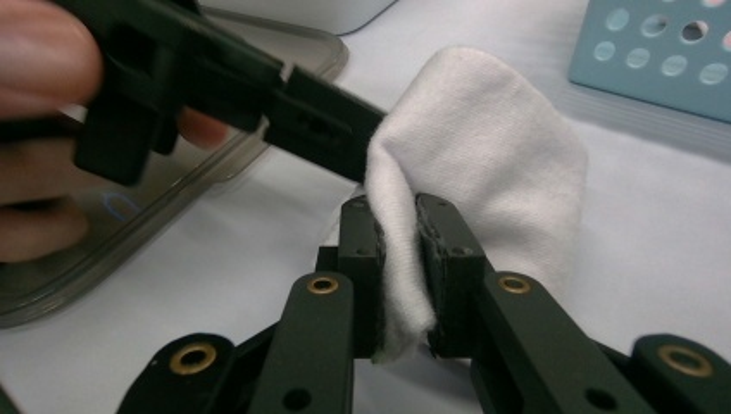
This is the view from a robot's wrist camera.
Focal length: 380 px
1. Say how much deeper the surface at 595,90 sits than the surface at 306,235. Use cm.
Approximately 4.8 centimetres.
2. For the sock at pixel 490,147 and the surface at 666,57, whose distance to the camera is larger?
The surface at 666,57, I'd say.
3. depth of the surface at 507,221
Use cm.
The depth is 9.5 centimetres.
